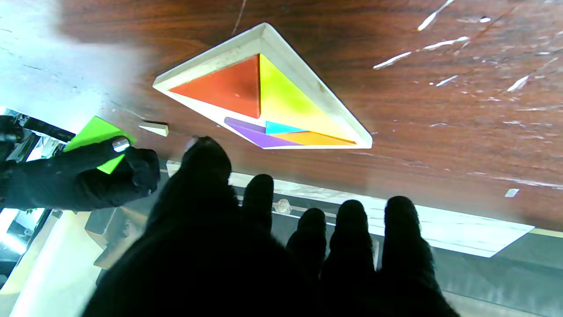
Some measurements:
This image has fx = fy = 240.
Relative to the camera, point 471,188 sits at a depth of twelve inches.
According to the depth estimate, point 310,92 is seven inches from the camera.
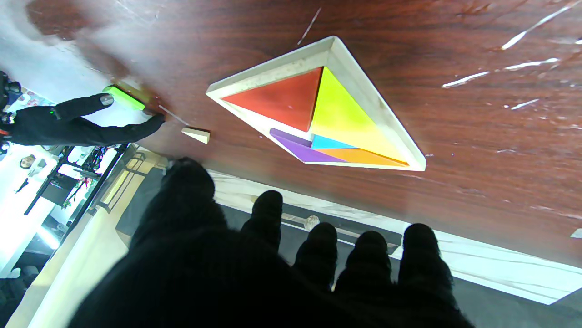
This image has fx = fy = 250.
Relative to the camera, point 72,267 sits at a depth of thirty inches.
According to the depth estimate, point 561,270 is fifteen inches from the camera.
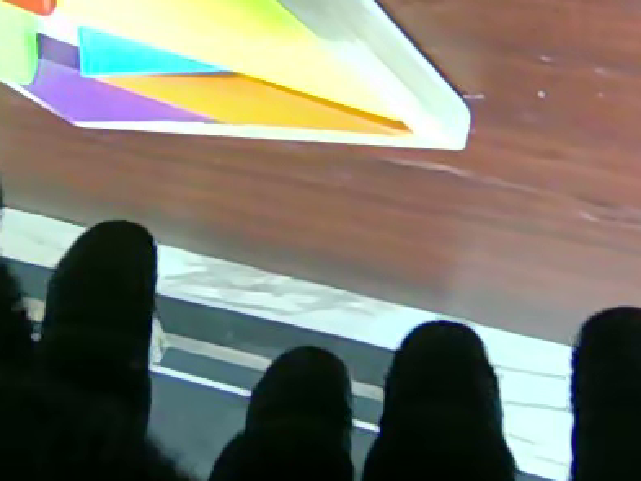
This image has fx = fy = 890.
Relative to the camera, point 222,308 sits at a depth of twenty-two inches.
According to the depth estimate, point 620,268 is thirteen inches from the camera.
